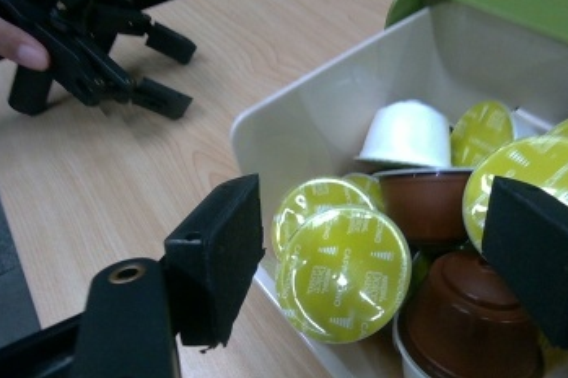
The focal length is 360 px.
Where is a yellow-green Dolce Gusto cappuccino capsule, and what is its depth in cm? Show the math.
Position in the image: (344, 271)
Opposite edges: (344, 207), (344, 341)
Size in pixels = 341 − 207 = 134 px
Physical size ≈ 4.9 cm
Depth = focal length × physical size ÷ size in pixels = 360 × 4.9 ÷ 134 = 13.2 cm
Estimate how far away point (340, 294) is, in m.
0.13
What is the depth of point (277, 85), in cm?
32.1
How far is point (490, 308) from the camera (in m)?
0.11
